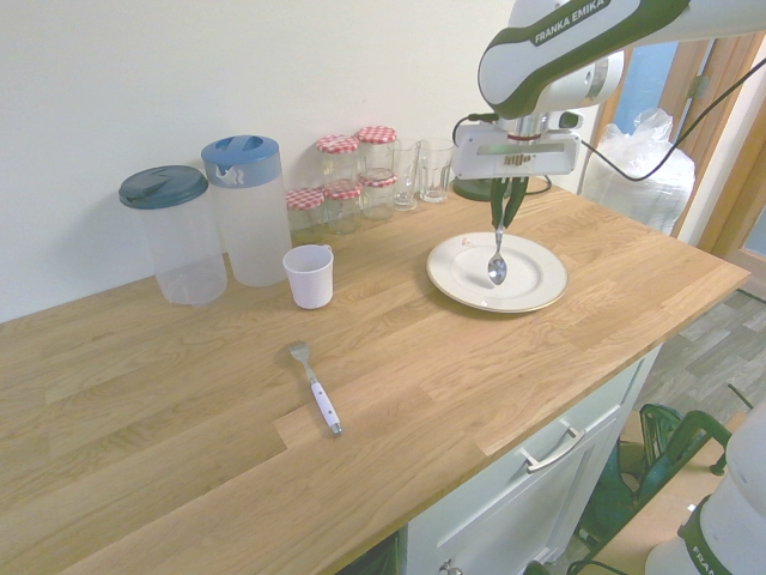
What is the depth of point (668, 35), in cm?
40.8
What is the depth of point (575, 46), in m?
0.456
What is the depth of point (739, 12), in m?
0.372
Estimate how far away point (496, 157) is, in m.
0.720
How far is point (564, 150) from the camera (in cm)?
72.8
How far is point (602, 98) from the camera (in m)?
0.582
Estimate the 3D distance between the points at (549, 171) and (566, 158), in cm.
3.1
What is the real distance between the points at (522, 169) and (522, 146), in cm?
3.6
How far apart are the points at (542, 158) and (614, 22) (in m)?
0.318
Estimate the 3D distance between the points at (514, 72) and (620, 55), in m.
0.142
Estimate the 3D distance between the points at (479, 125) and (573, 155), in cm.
16.0
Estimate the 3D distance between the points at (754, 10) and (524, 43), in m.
0.199
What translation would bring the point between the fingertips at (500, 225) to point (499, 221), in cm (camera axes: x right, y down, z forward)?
-0.7, -0.6, -1.9
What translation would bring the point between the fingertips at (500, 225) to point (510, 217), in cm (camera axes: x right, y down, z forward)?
1.1, -1.1, -2.1
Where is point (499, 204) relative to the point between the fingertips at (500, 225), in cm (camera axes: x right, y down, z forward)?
-1.2, -3.0, -3.9
